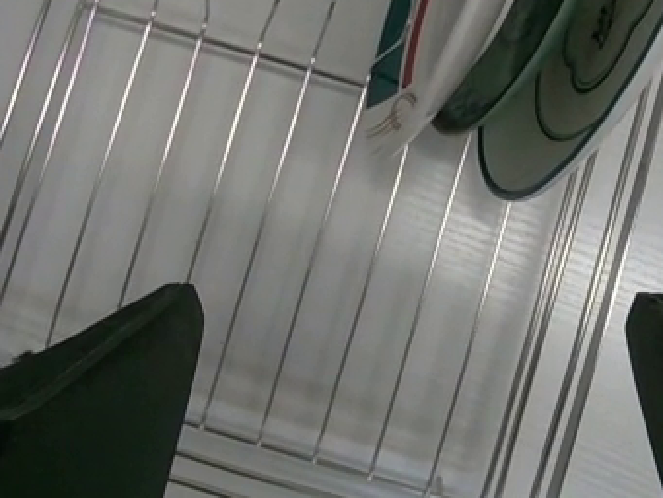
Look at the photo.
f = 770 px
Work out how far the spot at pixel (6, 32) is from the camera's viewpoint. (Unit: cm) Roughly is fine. Roughly 45 cm from the viewpoint.
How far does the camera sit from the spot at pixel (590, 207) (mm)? The camera is 406 mm from the spot at pixel (590, 207).
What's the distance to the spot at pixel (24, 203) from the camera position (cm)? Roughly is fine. The camera is 44 cm from the spot at pixel (24, 203).
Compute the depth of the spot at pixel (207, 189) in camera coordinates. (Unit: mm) Roughly 432 mm from the viewpoint.
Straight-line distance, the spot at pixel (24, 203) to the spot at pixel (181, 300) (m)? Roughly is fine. I get 0.33 m.
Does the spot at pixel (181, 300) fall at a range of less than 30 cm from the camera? Yes
